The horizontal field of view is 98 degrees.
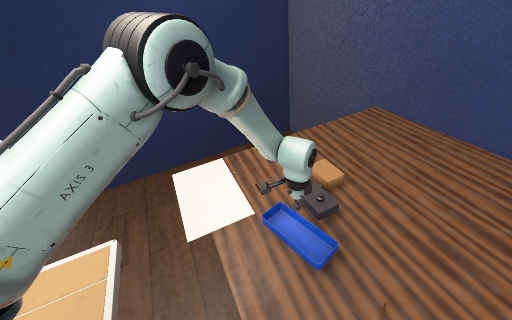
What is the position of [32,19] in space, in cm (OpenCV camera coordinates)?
(-144.8, -91.0, 143.8)

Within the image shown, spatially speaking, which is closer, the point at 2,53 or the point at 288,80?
the point at 2,53

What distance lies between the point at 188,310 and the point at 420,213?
4.197 ft

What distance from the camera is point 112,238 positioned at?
173.7 cm

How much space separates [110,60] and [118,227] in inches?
78.29

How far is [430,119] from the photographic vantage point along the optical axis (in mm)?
1237

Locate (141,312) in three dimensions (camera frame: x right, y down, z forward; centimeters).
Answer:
(-66.6, 88.8, 129.2)

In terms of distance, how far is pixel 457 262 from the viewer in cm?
63.5

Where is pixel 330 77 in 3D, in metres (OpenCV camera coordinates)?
(0.620, -0.687, 1.849)

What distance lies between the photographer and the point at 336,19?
160.1 centimetres

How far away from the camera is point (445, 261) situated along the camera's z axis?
25.21 inches

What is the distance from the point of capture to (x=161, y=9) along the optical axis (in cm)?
168.3

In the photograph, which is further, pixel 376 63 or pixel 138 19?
pixel 376 63

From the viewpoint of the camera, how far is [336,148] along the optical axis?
113.6cm

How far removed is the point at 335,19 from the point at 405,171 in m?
1.256

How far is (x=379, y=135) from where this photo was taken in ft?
3.909

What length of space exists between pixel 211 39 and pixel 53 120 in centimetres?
200.9

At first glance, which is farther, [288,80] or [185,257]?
[288,80]

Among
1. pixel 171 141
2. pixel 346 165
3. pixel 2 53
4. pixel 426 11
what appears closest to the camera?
pixel 346 165

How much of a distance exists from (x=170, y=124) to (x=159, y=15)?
2.082 m

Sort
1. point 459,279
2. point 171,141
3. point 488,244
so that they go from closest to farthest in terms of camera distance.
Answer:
point 459,279, point 488,244, point 171,141

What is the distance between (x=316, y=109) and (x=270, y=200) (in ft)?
5.009

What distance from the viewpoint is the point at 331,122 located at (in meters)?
1.357
